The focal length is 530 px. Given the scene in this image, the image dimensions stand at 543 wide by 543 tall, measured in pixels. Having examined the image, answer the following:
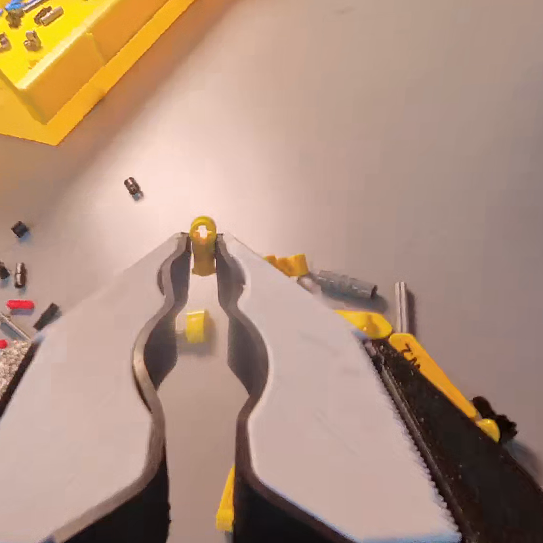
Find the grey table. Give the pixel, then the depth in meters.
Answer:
(470, 178), 0.242 meters

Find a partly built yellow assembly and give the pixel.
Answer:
(429, 376)

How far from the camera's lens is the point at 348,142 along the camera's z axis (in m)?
0.278

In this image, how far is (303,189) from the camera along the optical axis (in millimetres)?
265

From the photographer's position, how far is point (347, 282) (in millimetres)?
216

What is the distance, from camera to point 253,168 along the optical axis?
286 mm

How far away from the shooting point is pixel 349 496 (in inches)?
2.75
